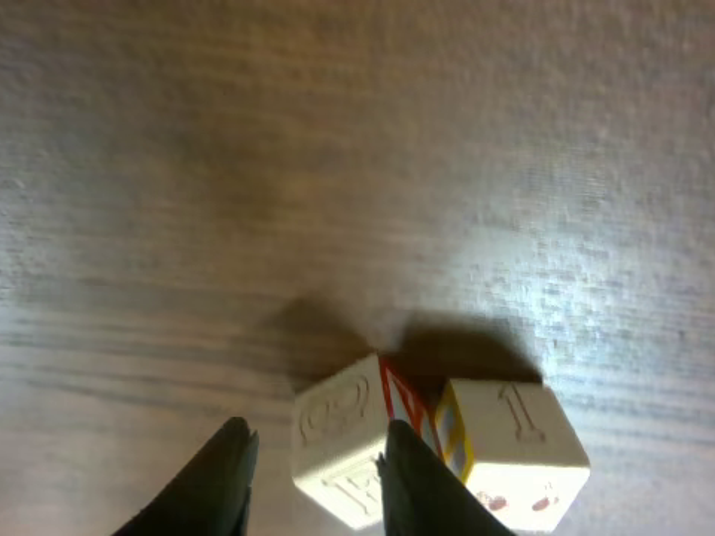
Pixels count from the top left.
camera range to point x=522, y=110 = 4.2 inches
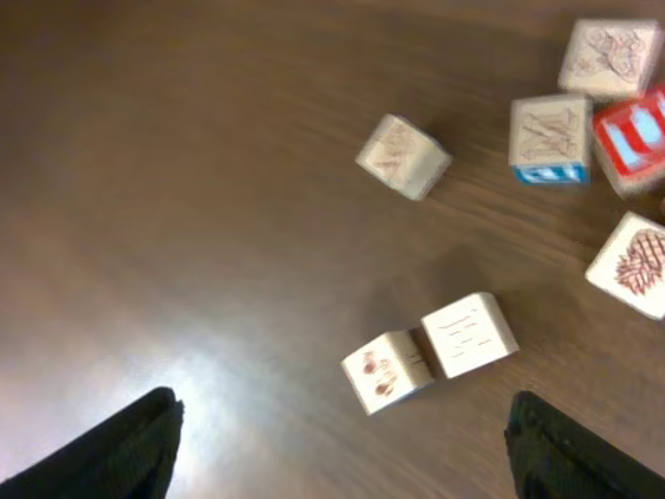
camera range to point x=312, y=119 = 11.8 inches
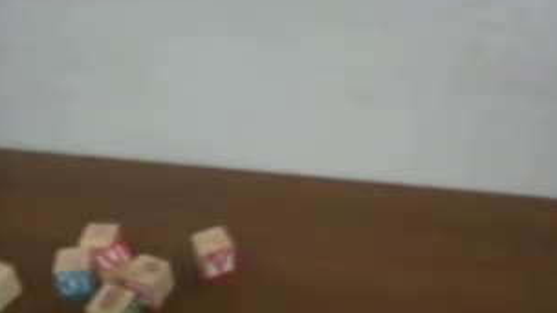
camera range to point x=229, y=191 = 24.9 inches
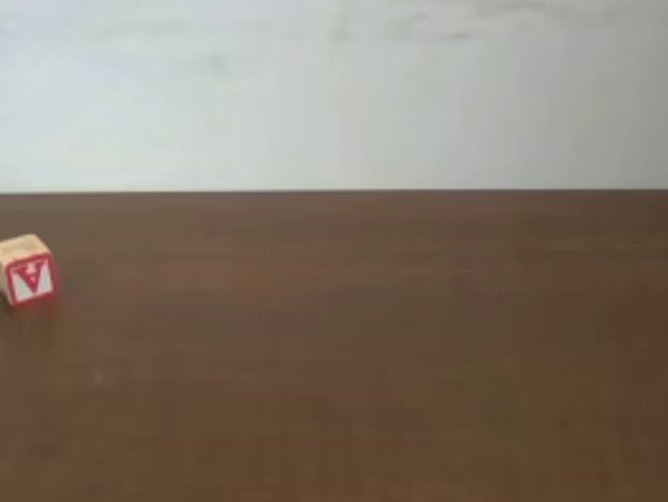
camera range to point x=313, y=215 = 23.2 inches
